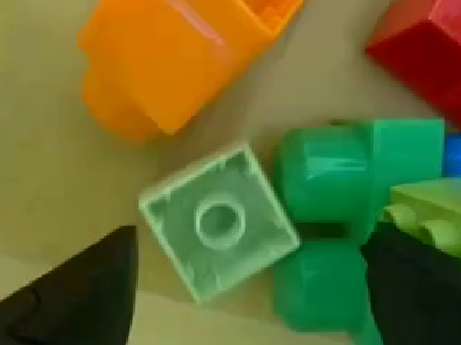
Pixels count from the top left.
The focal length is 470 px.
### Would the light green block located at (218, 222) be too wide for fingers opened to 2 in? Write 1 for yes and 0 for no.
0

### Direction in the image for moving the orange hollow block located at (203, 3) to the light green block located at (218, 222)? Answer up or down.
Down.

